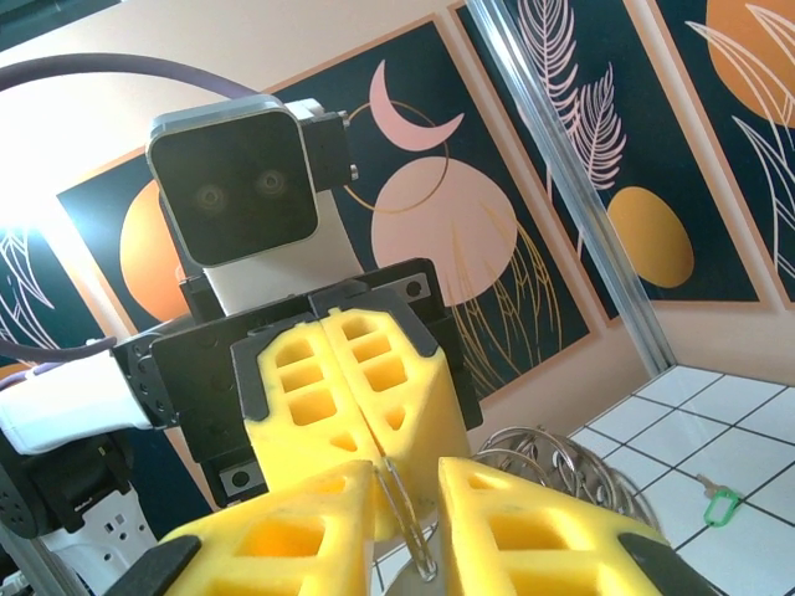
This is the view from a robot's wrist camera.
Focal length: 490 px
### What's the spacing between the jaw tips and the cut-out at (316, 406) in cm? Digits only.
3.3

